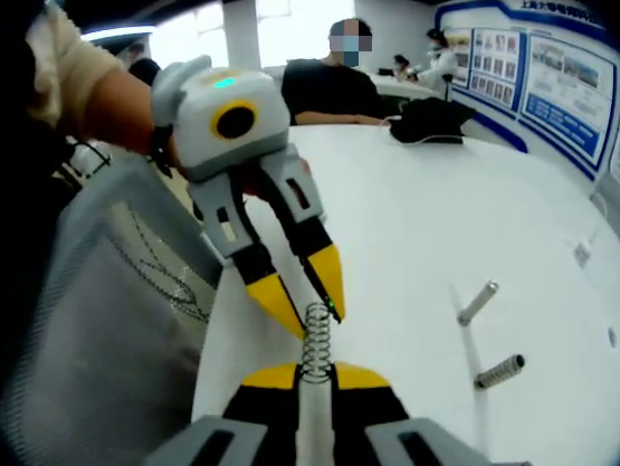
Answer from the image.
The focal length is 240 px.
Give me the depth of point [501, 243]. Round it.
25 centimetres
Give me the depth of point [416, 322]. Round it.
19 centimetres
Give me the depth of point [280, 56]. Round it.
343 centimetres
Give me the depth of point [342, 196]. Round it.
34 centimetres
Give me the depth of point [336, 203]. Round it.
33 centimetres
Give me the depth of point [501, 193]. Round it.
35 centimetres
